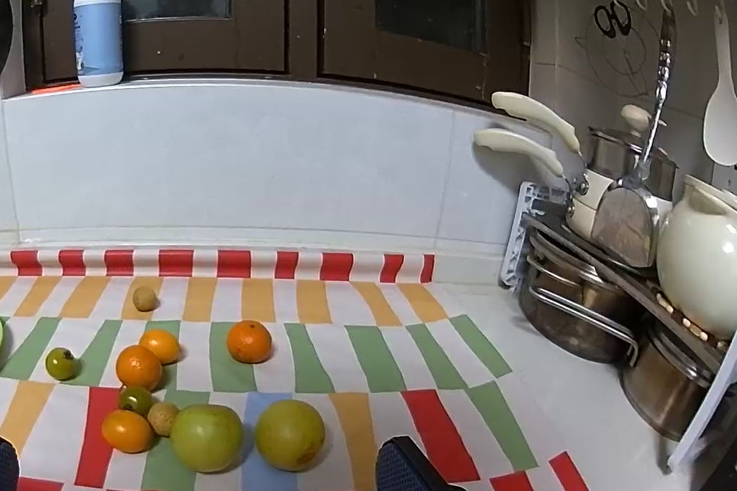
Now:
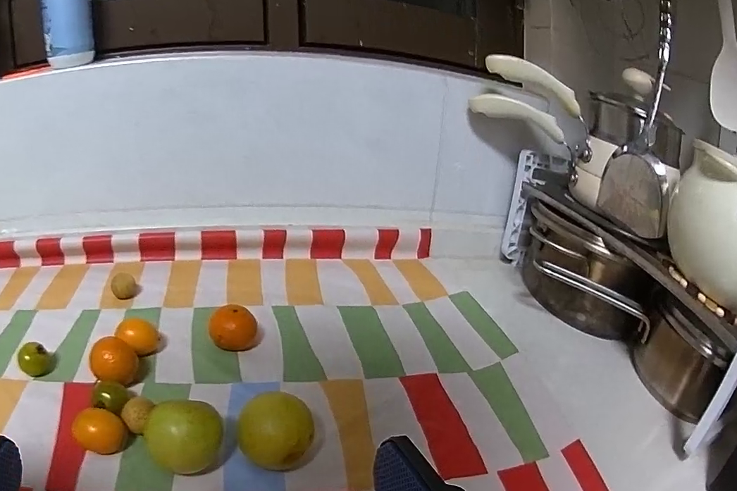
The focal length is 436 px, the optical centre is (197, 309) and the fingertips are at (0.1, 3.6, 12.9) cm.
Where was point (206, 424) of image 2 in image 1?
[229, 427]
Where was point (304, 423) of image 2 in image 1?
[316, 429]
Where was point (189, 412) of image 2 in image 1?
[215, 415]
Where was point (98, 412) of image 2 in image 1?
[127, 414]
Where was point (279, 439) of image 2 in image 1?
[295, 442]
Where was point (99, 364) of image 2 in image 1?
[126, 370]
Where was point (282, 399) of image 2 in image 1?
[298, 407]
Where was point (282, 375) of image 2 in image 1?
[294, 386]
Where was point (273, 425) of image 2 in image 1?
[289, 429]
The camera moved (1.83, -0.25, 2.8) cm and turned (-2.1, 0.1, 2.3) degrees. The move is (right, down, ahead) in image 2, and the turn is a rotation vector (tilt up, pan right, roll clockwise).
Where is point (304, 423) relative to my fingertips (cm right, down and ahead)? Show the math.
In image 1: (316, 429)
Lens distortion: too large to triangulate
Depth: about 25.1 cm
Right of the camera: about 6.5 cm
Down from the camera: about 6.9 cm
From the fingertips = (right, down, depth) - fingertips = (6.5, 6.9, 25.1) - (0.1, 3.6, 12.9) = (6.4, 3.3, 12.2) cm
Between the fingers? no
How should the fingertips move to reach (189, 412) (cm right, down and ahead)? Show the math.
In image 1: (215, 415)
Lens distortion: small
With the camera's turn undone = (215, 415) rotated by (2.1, -0.1, -2.3) degrees = (218, 397)
Parallax in x = 218 - 189 = 29 px
Pixels from centre = 218 - 197 = 21 px
Depth = (focal length * move right - pixels from centre * move ahead) / parallax = (436 * 1.83 - 21 * 2.8) / 29 = (797.88 - 58.8) / 29 = 739.08 / 29 = 25.5 cm
Right of the camera: about -0.4 cm
Down from the camera: about 6.2 cm
From the fingertips = (right, down, depth) - fingertips = (-0.4, 6.2, 25.5) - (0.1, 3.6, 12.9) = (-0.5, 2.6, 12.6) cm
Between the fingers? no
